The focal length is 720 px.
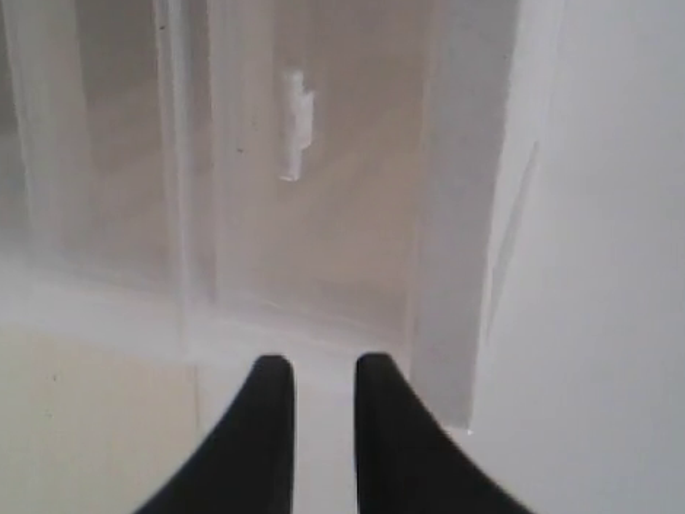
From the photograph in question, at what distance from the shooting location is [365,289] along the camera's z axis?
21.0cm

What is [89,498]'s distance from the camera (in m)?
0.463

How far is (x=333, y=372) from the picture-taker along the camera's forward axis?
22.4 cm

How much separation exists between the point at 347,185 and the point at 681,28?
263 mm

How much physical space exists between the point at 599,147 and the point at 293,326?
25.7 cm

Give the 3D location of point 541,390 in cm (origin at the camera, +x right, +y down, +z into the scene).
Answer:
(12.8, 8.6, 47.5)

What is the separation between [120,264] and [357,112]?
100 millimetres

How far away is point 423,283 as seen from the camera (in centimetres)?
19.4

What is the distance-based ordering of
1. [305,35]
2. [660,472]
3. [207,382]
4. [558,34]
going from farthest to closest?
[207,382], [660,472], [558,34], [305,35]

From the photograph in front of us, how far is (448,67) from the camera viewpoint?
0.557 ft

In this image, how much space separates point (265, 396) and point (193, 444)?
524 mm

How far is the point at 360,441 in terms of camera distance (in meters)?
0.107

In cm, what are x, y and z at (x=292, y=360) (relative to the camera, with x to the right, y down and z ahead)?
(-1.6, 3.3, 22.9)

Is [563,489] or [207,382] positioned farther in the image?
[207,382]

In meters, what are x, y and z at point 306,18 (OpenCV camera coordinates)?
(-0.009, -0.063, 0.186)

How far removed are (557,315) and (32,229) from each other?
1.051ft

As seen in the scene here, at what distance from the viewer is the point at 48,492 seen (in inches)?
16.60

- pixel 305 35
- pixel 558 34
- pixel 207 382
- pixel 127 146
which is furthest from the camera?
pixel 207 382

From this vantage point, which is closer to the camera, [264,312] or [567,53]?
[264,312]

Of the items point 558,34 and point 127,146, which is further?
point 558,34

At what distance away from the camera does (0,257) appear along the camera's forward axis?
0.824 ft

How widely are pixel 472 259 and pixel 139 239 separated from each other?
10.9 centimetres

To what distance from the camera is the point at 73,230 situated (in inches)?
9.36
